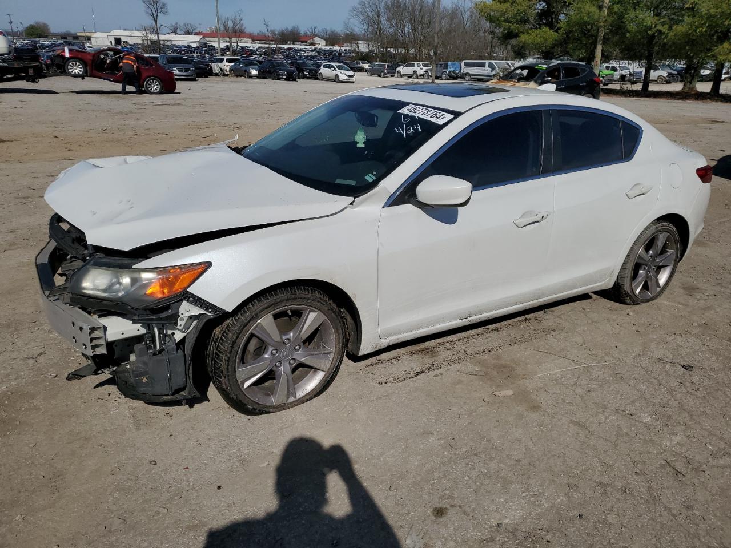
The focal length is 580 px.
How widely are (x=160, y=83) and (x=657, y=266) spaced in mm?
22917

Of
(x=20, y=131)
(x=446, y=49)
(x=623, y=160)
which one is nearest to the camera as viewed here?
(x=623, y=160)

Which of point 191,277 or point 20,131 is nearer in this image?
point 191,277

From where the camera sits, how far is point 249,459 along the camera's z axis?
9.36 feet

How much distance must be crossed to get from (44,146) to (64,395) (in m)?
9.45

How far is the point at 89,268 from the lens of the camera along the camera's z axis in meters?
2.73

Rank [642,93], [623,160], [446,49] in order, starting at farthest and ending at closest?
[446,49] > [642,93] > [623,160]

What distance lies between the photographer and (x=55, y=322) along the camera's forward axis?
288 cm

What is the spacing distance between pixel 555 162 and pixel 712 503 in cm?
213

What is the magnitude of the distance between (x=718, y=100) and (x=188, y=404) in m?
36.2

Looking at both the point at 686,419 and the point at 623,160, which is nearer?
the point at 686,419

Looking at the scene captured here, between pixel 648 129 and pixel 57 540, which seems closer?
pixel 57 540

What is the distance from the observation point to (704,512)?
2615 mm

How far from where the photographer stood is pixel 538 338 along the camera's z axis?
418cm

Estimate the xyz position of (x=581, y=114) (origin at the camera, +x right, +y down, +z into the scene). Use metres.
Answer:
(1.48, -1.10, 3.98)

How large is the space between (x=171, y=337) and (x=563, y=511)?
1.96 m

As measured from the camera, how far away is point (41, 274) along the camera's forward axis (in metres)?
3.10

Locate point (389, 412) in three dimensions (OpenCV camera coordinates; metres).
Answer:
(0.14, 0.78, 3.25)

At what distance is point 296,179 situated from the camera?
3.40 m

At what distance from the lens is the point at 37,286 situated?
4543 mm

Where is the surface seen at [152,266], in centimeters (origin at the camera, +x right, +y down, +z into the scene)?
(-97, -4, 264)

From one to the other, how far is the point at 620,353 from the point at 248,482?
8.81 feet

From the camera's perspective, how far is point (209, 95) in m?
24.6
